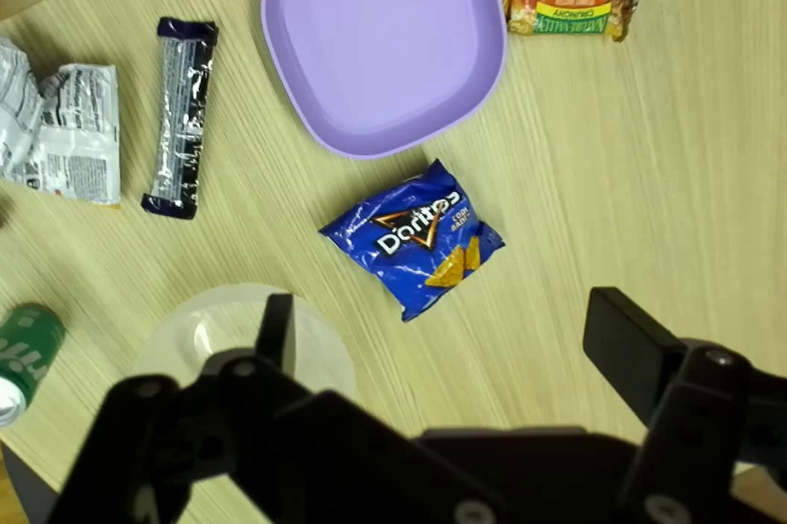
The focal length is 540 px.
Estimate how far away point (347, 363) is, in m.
0.505
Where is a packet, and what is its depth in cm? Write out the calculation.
Location: (411, 233)
Edges: (370, 272), (467, 196)
Size in pixels = √((467 - 370)² + (272 - 196)²) = 123 px
Real size ≈ 10.9 cm
Depth = focal length · real size / size in pixels = 540 · 10.9 / 123 = 47.9 cm
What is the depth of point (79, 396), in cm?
56.6
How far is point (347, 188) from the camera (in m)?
0.509
